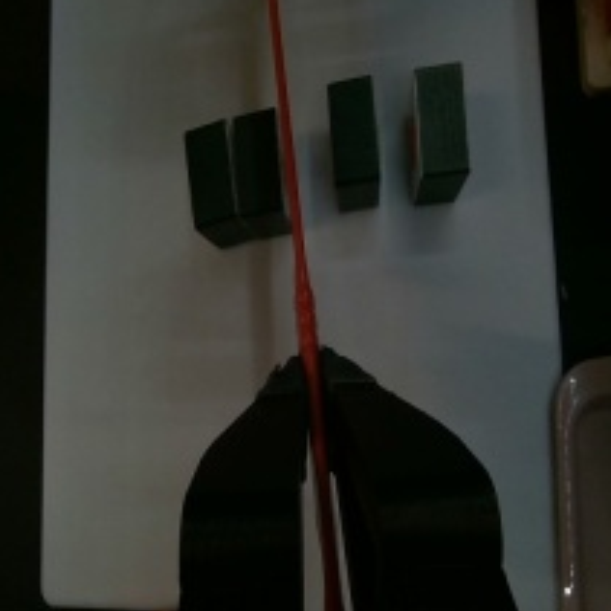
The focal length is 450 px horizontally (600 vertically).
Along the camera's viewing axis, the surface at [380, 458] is 80 mm out.
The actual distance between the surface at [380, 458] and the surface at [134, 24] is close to 262 mm.
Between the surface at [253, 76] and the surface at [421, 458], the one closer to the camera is the surface at [421, 458].
